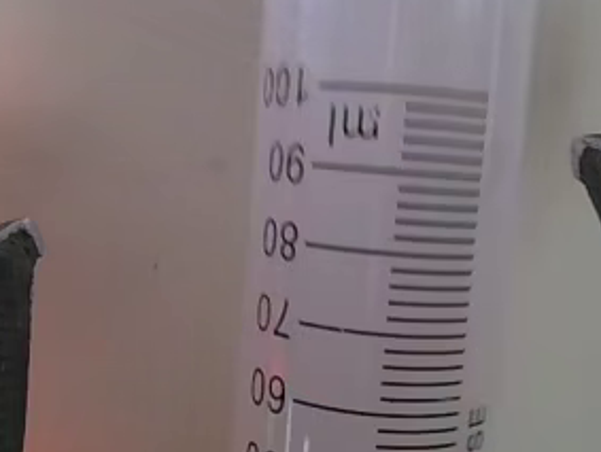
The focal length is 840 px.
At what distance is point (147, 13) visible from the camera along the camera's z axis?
0.12 m

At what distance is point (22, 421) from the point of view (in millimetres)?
90

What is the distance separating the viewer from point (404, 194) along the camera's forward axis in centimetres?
9.2

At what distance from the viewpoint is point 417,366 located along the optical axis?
9.5 cm

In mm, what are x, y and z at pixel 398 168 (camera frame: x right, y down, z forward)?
(10, -6, 91)

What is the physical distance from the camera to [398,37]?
0.10 m

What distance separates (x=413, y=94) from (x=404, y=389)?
3.3 cm

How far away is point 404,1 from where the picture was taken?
97 millimetres

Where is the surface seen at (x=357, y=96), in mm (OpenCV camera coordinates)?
(6, -14, 93)

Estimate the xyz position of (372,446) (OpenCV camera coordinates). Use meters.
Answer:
(0.008, 0.025, 0.098)

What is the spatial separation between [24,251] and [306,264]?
0.03 meters

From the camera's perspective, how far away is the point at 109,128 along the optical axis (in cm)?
12.1

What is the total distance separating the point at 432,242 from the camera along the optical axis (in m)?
0.09

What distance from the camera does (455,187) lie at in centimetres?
9.3
